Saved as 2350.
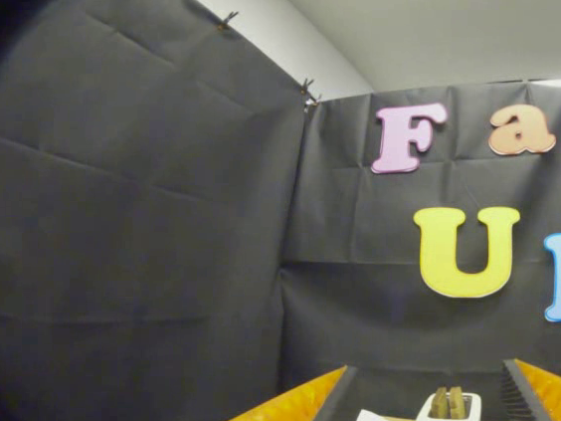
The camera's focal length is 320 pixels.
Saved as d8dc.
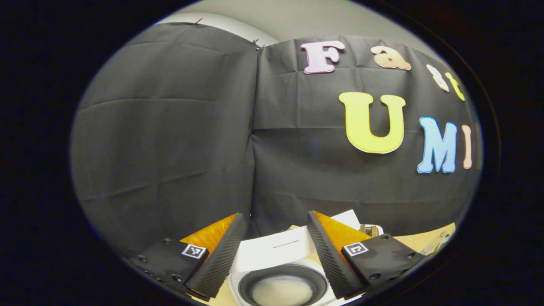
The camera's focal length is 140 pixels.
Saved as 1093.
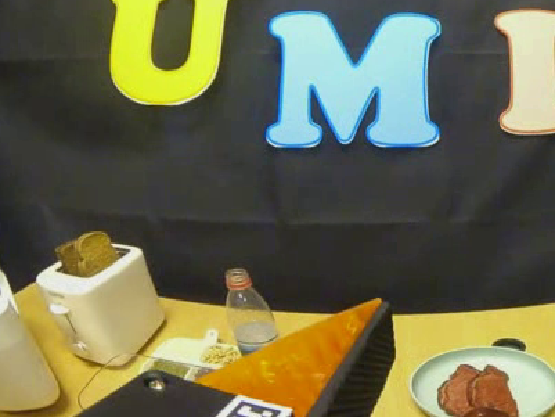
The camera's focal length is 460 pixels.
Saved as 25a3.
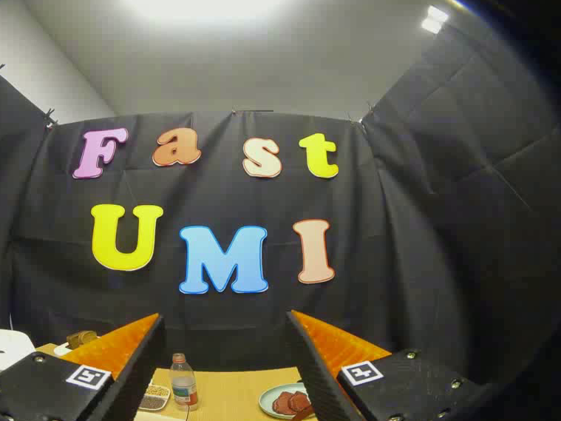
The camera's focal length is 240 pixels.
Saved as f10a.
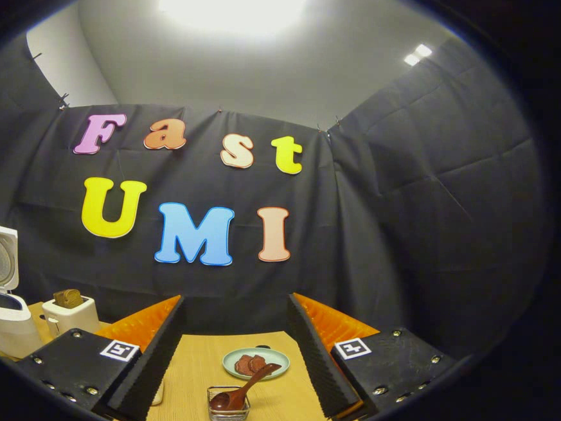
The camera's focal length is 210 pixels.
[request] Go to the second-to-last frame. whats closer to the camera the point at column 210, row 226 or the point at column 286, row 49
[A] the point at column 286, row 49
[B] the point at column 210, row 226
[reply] B
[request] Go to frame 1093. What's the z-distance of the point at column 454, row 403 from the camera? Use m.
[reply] 0.5 m
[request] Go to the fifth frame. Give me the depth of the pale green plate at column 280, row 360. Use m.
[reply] 0.5 m
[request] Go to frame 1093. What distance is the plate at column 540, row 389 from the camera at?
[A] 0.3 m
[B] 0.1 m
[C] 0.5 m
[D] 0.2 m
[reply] C
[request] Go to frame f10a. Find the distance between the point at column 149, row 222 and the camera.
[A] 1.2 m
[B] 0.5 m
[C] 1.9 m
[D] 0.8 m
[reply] D
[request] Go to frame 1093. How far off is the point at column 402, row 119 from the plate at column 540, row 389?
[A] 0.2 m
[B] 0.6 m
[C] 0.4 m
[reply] B
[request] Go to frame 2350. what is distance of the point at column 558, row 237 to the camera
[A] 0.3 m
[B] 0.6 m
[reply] B
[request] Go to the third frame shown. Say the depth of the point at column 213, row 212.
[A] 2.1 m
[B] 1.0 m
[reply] B
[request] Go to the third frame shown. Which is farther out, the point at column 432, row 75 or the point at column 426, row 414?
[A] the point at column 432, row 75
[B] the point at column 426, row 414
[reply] A
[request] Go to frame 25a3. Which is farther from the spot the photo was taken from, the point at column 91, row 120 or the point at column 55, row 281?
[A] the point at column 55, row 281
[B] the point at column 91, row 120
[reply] B
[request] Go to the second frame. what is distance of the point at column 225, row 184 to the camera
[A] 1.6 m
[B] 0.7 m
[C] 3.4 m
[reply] B
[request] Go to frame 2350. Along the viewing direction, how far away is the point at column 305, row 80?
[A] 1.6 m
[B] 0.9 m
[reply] A
